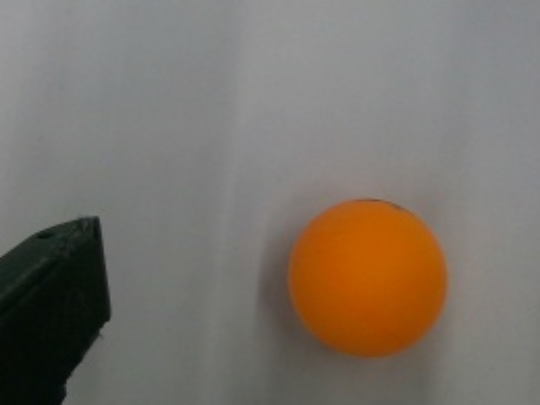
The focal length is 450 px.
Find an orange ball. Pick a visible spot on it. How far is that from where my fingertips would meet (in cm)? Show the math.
Where the fingertips would meet: pixel (325, 233), depth ~ 11.4 cm
Orange ball: pixel (368, 260), depth ~ 10.3 cm
Forward = object depth - fingertip depth = 10.3 - 11.4 = -1.1 cm
Right of the fingertips ~ 0.9 cm
Down from the fingertips ~ 0.6 cm
Straight-line distance = sqrt(forward**2 + right**2 + down**2) = sqrt((-1.1)**2 + 0.9**2 + 0.6**2) = 1.5 cm
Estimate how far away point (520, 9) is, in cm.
14.3
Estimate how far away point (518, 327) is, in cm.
13.5
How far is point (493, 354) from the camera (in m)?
0.135
